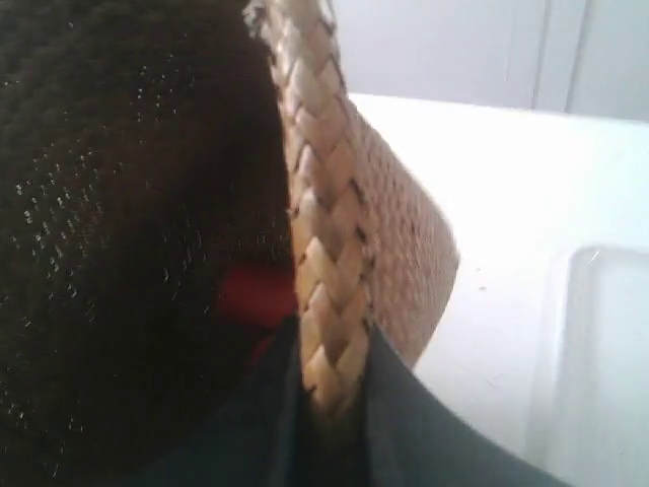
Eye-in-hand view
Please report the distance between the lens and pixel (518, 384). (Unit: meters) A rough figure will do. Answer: 0.37
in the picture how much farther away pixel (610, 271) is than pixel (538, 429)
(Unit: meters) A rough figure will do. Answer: 0.10
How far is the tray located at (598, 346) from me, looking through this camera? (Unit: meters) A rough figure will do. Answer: 0.38
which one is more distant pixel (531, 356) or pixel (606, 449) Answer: pixel (531, 356)
